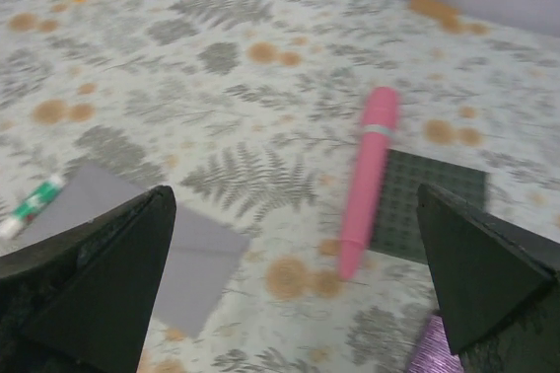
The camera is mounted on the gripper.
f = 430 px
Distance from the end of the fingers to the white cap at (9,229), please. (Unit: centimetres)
~43.7 cm
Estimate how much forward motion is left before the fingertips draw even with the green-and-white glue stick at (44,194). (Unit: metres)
~0.174 m
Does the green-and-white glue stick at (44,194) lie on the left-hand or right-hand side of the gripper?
left
